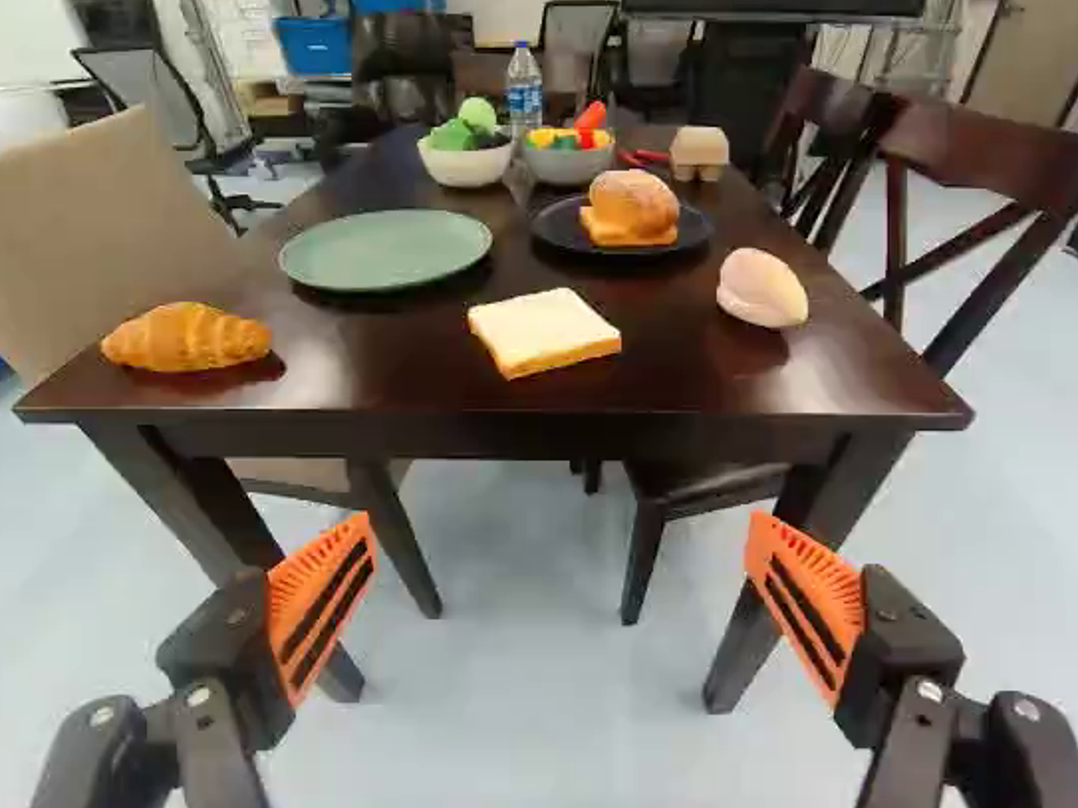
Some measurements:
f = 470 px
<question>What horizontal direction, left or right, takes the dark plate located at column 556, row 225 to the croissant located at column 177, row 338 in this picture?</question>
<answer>left</answer>
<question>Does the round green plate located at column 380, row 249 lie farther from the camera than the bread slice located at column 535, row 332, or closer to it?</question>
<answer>farther</answer>
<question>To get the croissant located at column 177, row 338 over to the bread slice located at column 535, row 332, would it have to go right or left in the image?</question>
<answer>right</answer>
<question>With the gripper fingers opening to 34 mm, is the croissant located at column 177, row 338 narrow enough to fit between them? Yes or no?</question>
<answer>No</answer>
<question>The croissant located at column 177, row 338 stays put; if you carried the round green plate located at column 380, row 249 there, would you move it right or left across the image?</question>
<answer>left</answer>
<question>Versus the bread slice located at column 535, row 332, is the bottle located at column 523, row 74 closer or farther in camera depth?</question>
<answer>farther</answer>
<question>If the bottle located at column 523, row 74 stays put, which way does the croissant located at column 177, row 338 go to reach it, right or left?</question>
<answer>right</answer>
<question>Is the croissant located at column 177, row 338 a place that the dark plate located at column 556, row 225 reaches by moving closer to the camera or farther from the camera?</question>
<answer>closer</answer>
